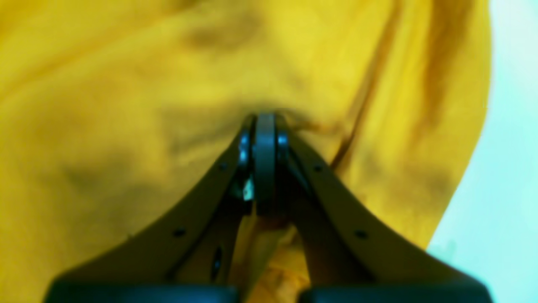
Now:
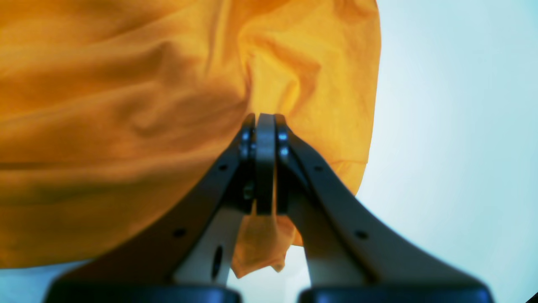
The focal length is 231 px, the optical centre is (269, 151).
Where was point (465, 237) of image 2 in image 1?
out of view
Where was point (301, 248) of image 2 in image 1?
hidden
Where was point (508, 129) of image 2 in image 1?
out of view
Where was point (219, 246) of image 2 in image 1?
on the gripper
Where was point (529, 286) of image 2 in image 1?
out of view
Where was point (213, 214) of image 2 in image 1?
on the gripper
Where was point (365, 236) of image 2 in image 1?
on the gripper
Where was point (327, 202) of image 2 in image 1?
on the gripper
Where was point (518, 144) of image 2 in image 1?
out of view
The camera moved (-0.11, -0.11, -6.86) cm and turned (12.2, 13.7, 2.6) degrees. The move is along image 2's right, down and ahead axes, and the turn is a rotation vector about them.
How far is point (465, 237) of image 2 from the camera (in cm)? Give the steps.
Same point in image 1: out of view, so can't triangulate
Estimated depth ≈ 22.0 cm
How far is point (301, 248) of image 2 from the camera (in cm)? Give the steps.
Same point in image 1: hidden, so can't triangulate
Estimated depth ≈ 18.5 cm
